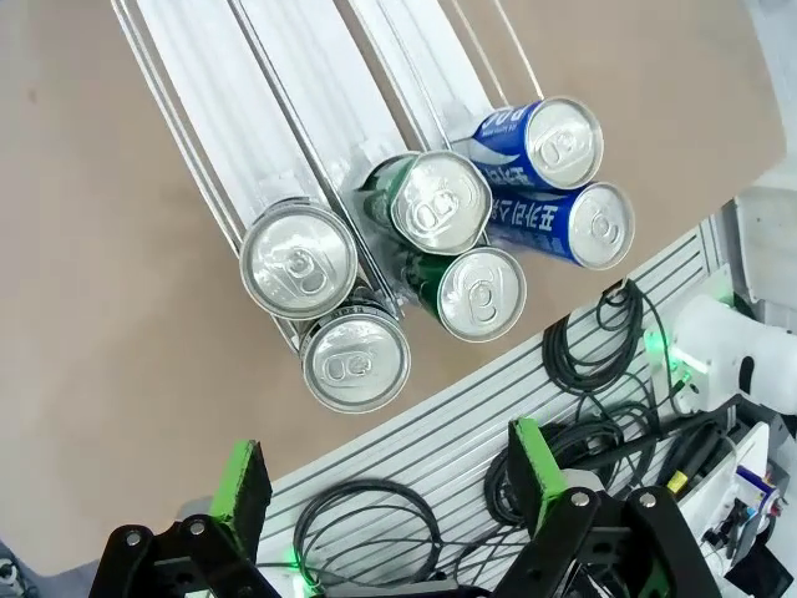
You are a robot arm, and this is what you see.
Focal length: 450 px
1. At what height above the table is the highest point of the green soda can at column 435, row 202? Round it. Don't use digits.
fourteen centimetres
